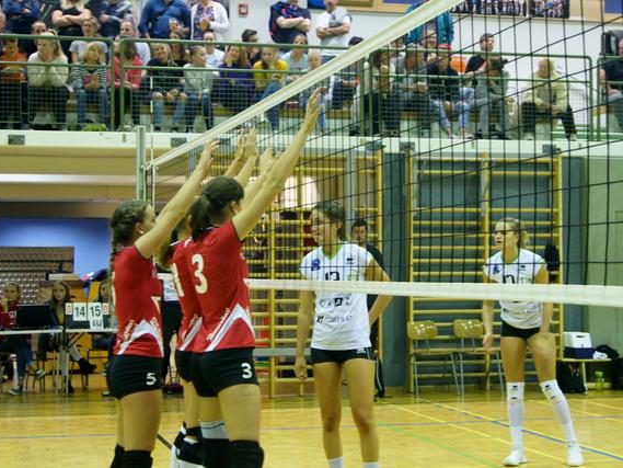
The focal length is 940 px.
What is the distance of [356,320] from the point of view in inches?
232

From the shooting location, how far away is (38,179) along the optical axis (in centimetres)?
1731

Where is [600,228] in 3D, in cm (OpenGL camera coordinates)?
(411, 8, -1342)

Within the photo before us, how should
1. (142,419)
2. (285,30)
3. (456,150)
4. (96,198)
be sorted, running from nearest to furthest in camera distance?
(142,419) → (456,150) → (285,30) → (96,198)

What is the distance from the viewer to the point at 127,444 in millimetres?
4649

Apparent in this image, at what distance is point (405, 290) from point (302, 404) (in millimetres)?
6926

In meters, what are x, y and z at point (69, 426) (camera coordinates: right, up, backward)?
(-2.59, -2.06, -10.06)

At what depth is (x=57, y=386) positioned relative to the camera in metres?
14.1

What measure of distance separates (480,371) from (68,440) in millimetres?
6612

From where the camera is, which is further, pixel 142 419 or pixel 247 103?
pixel 247 103

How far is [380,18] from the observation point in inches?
687

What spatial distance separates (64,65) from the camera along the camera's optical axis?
12.3m

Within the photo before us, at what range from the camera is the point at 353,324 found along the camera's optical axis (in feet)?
19.2

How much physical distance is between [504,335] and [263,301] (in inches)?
224

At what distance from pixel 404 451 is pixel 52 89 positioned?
7225 millimetres

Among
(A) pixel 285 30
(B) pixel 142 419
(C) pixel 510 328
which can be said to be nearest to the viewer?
(B) pixel 142 419

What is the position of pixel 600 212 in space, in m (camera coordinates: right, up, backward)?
(4.20, 0.32, -13.70)

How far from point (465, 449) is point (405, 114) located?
169 inches

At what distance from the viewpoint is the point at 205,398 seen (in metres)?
4.83

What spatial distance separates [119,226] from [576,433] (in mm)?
6083

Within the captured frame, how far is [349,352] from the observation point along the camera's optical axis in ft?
19.1

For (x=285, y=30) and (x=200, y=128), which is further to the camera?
(x=285, y=30)

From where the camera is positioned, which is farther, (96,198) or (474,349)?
(96,198)
